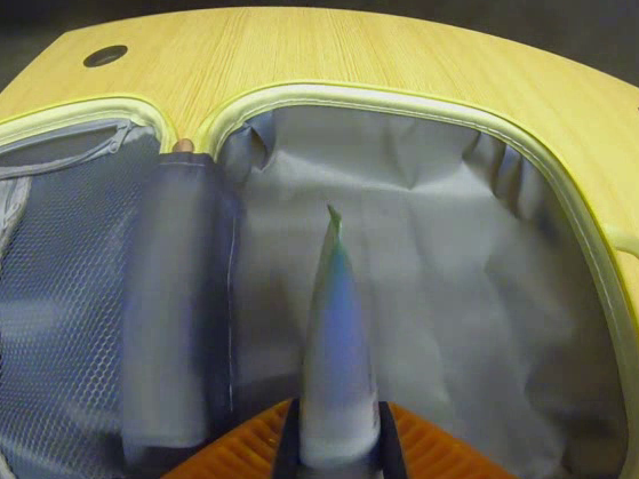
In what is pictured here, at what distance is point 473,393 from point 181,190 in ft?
0.611

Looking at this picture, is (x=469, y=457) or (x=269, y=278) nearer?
(x=469, y=457)

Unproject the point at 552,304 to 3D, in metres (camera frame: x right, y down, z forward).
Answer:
(0.139, 0.044, 0.181)

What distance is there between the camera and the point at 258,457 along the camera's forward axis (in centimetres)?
9.3

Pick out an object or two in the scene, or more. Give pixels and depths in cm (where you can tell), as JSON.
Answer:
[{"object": "grey mesh zip pocket", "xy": [46, 292]}, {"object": "small pale-yellow zip-round suitcase", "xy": [617, 292], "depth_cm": 14.1}, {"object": "slim grey-green skin care tube", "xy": [336, 349], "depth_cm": 13.0}]

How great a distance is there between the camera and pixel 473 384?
0.171 m

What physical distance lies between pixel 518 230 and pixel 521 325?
73 millimetres

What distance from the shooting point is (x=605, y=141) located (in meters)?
0.340

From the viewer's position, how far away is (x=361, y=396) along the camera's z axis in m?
0.120

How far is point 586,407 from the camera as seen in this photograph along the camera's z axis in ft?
0.455

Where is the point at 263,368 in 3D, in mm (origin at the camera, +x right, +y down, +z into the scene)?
(-28, 70, 162)

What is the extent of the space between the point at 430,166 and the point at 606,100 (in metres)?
0.474

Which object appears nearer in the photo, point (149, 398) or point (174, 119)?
point (149, 398)

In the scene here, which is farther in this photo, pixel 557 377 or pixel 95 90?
pixel 95 90

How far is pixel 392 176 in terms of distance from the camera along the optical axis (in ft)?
0.781

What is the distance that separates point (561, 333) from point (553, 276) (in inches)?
1.60

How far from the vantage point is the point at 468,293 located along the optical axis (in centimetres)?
20.1

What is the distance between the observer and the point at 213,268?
0.473 feet
